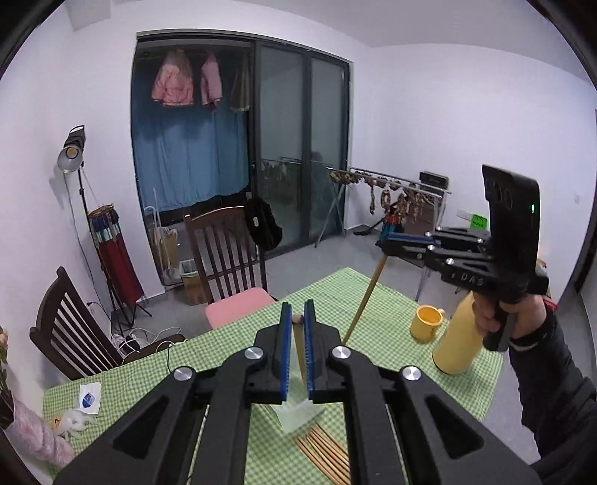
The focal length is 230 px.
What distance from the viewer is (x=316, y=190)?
261.1 cm

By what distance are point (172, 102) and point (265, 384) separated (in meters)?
2.546

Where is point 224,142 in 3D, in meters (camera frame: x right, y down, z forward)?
(-0.936, -1.443, 2.704)

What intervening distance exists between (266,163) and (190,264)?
3.929 ft

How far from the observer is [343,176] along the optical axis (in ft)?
7.099

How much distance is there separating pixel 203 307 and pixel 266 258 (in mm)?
932

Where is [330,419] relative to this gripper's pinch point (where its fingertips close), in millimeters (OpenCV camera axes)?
(82, 359, 299)

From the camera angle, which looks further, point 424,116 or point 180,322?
point 424,116

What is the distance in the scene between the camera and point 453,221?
6.966 feet

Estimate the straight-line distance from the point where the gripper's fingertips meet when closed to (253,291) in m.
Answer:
1.176

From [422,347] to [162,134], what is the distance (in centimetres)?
311.6

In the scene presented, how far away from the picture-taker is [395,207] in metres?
2.030

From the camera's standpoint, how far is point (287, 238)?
8.870ft

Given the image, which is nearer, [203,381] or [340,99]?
[203,381]

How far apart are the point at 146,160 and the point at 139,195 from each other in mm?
1200

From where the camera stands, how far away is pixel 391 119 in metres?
2.244

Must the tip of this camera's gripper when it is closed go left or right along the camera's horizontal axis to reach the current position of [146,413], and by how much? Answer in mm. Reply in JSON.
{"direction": "left", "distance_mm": 51}

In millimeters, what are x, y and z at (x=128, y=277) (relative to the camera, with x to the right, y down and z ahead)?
(-1199, 187, 1325)

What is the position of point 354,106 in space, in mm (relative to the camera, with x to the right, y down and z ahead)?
(713, -1736, 2296)

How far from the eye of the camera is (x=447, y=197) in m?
2.086

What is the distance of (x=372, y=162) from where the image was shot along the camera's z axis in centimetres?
266.2

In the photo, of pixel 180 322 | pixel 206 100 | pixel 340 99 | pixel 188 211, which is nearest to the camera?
pixel 180 322

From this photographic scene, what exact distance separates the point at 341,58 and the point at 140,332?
3.357 m

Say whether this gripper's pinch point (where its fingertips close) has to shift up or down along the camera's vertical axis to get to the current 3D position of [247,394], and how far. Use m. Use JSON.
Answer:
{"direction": "down", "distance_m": 0.017}

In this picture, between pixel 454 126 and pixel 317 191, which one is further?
pixel 317 191

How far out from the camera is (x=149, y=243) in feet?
5.314

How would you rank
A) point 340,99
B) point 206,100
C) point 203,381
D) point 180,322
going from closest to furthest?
point 203,381
point 180,322
point 206,100
point 340,99
